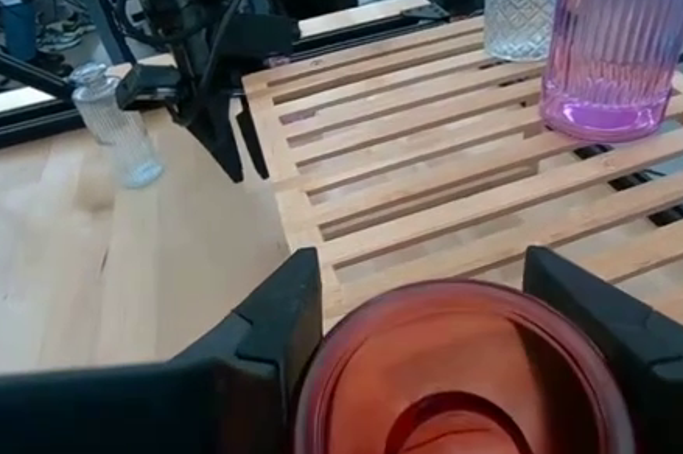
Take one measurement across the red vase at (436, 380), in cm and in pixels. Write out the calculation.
Real size ≈ 4.0 cm
Edges: (305, 380), (613, 380)
Size in the image = 613 − 305 = 308 px
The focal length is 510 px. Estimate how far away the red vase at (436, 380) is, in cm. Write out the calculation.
Distance = focal length × real size ÷ size in the image = 510 × 4.0 ÷ 308 = 6.6 cm
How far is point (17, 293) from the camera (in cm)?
46.4
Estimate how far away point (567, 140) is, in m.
0.269
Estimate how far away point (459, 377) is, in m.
0.066
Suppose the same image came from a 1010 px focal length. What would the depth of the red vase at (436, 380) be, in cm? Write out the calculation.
Distance = focal length × real size ÷ size in the image = 1010 × 4.0 ÷ 308 = 13.1 cm
